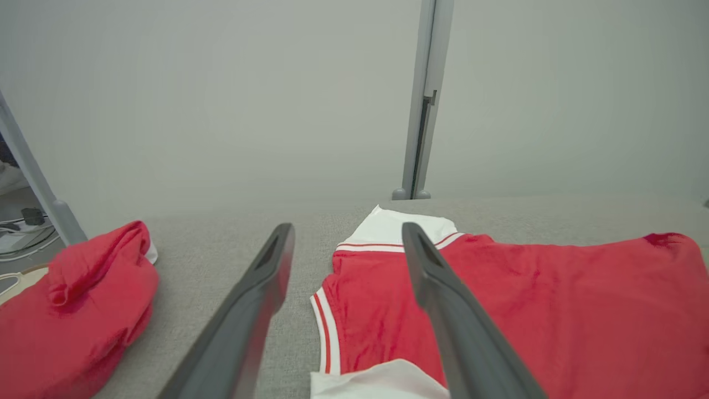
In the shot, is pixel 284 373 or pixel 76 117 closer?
pixel 284 373

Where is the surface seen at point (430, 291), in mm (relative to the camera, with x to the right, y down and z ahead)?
(22, 23, 77)

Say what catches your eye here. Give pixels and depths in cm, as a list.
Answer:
- garment (526, 310): 24.1 cm

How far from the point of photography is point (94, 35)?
21.41 inches

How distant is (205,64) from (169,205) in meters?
0.401

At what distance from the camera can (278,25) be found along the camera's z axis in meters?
0.566

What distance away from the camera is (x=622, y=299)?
0.246 metres

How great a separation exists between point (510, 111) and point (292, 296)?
697mm

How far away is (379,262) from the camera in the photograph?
29.6 cm

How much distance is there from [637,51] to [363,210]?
0.794 metres

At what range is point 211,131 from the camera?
66.7 centimetres

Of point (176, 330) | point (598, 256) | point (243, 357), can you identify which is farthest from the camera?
point (598, 256)

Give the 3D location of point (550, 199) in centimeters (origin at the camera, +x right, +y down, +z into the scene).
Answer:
(34.8, -2.1, 47.2)

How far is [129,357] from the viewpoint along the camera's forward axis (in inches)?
8.36

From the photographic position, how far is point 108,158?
67.9 cm

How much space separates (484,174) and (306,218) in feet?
1.897

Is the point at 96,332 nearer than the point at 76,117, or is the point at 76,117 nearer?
the point at 96,332

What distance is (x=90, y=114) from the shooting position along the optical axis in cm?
62.2
